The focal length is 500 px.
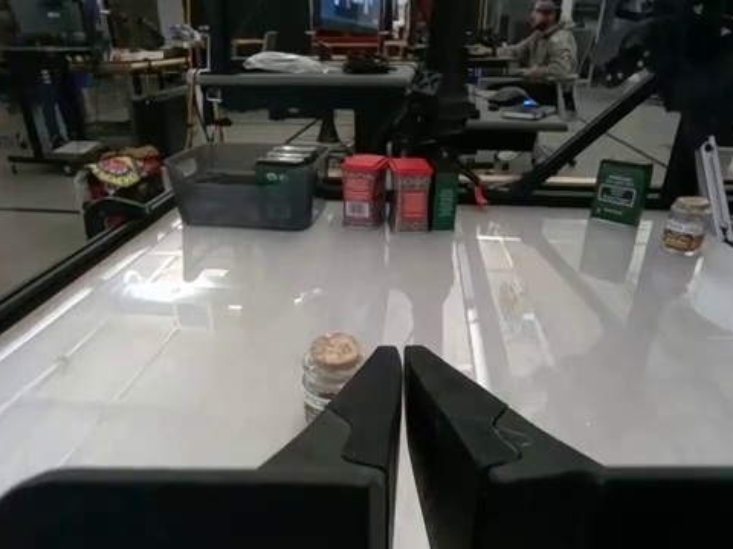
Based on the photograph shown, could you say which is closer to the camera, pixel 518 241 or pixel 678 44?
pixel 678 44

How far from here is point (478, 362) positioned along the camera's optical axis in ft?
1.258

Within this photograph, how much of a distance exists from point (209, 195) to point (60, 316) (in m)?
0.240

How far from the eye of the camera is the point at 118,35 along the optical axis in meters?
3.694

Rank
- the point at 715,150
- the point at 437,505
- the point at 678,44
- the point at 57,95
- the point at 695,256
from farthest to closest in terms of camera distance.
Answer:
the point at 57,95 > the point at 715,150 > the point at 695,256 > the point at 678,44 > the point at 437,505

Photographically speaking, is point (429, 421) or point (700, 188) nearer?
point (429, 421)

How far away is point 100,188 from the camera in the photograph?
2758 mm

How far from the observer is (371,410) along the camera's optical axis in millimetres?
73

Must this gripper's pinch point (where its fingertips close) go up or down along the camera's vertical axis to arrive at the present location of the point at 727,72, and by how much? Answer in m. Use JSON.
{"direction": "up", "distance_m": 0.196}

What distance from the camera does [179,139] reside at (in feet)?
11.643

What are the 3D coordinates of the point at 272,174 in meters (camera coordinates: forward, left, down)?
(0.601, 0.114, -0.121)

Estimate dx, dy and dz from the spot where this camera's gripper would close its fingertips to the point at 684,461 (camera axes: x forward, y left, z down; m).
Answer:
(0.187, -0.183, 0.092)

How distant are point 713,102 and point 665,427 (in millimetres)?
306

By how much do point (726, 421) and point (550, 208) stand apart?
43.9 centimetres

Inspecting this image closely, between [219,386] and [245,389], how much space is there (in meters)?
0.020

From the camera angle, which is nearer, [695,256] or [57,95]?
[695,256]

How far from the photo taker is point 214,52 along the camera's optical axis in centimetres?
109.2

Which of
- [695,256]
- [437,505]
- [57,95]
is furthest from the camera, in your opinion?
[57,95]

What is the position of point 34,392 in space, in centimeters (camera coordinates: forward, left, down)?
(34.3, 23.7, 8.4)

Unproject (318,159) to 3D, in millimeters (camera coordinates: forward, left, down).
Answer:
(640, 62, -149)

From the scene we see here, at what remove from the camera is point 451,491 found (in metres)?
0.070

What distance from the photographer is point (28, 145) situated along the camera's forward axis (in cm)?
410.6

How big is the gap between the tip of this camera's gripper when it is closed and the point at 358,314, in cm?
33.8

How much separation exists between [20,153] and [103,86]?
99.3 centimetres

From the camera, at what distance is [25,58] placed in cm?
352.1

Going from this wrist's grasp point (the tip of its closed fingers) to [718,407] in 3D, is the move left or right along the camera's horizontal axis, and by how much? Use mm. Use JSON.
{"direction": "right", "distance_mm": 233}

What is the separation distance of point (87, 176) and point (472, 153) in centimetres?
243.1
